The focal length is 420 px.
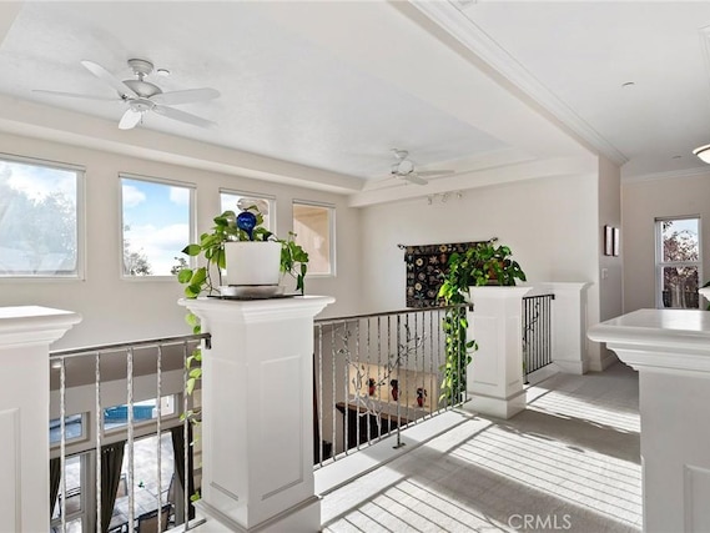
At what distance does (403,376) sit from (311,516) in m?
5.80

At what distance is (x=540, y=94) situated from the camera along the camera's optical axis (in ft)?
10.8

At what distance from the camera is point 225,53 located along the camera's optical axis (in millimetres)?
2944

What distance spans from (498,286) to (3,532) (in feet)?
9.54

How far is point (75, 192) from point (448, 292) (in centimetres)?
396

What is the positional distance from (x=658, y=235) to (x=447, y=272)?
309 cm

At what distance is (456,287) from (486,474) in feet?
4.86

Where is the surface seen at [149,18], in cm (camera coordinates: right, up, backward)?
(-123, 148, -254)

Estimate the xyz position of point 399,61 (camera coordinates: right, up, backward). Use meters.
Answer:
(0.27, 1.21, -2.51)

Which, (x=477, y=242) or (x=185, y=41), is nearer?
(x=185, y=41)

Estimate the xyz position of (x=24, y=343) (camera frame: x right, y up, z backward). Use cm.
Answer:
(-83, -19, -107)

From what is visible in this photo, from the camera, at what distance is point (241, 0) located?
89.1 inches

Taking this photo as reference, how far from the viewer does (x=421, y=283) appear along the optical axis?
6.61 metres

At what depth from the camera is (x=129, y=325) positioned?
4.79 m

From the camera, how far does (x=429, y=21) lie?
2229mm

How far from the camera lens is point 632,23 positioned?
95.3 inches

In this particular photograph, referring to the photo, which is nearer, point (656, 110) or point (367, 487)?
point (367, 487)

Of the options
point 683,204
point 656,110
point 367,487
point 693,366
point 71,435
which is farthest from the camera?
point 683,204

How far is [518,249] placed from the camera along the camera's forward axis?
221 inches

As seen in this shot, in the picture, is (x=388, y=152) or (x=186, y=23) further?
(x=388, y=152)

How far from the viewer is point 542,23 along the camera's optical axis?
241cm

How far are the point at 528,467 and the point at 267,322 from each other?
5.61 ft

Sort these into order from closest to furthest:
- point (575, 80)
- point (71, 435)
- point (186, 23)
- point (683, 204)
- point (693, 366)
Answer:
point (693, 366) → point (186, 23) → point (575, 80) → point (71, 435) → point (683, 204)
